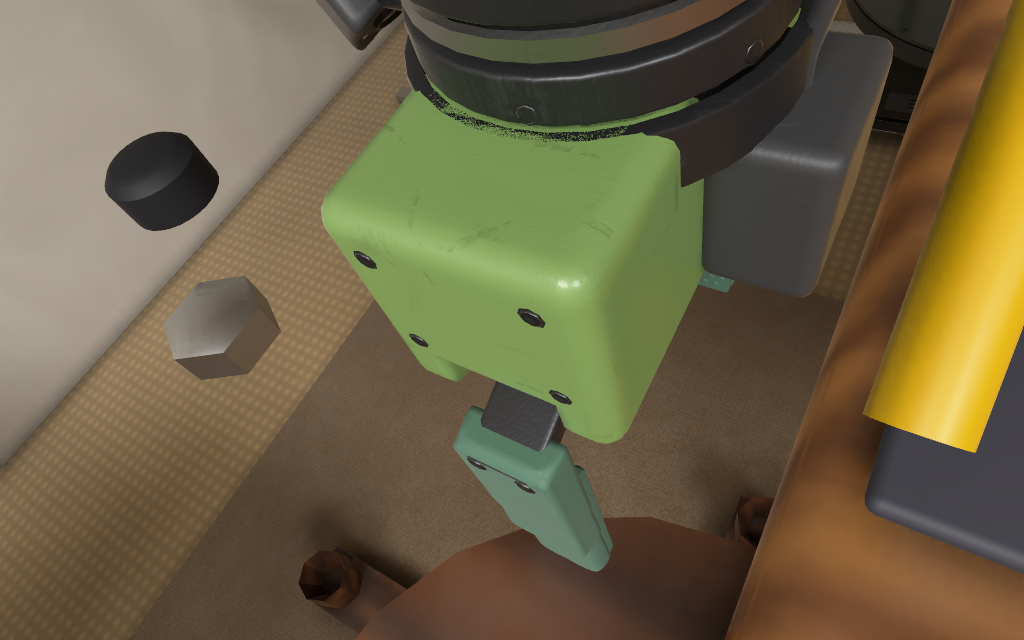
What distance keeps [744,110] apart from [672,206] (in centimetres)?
1.6

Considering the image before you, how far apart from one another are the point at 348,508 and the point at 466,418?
99.2cm

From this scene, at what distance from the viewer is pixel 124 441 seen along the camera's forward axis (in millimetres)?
1246

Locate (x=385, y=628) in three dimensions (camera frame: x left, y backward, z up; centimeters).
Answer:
(5.1, -25.6, -12.3)

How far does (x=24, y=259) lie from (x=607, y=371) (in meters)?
1.449

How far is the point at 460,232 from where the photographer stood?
86 millimetres

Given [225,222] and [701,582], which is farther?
[225,222]

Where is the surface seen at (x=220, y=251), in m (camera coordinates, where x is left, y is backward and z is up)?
(0.674, -1.484, 0.158)

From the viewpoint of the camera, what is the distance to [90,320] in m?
1.344

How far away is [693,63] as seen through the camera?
84mm

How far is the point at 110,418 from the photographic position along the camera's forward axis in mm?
1286

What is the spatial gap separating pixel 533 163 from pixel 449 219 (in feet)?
0.047

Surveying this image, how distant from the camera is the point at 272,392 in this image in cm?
123.0

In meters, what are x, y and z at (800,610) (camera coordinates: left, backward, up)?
(-0.080, -0.178, -0.081)

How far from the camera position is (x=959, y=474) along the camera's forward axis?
16.4 centimetres

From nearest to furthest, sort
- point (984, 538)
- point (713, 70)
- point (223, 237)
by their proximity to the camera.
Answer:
point (713, 70), point (984, 538), point (223, 237)

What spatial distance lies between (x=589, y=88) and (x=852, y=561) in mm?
161

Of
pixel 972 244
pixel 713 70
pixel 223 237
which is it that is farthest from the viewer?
pixel 223 237

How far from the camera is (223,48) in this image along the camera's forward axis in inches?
55.59

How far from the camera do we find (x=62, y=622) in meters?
1.069

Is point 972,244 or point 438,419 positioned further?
point 438,419

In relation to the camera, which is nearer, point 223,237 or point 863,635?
point 863,635

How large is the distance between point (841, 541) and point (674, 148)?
0.147 meters
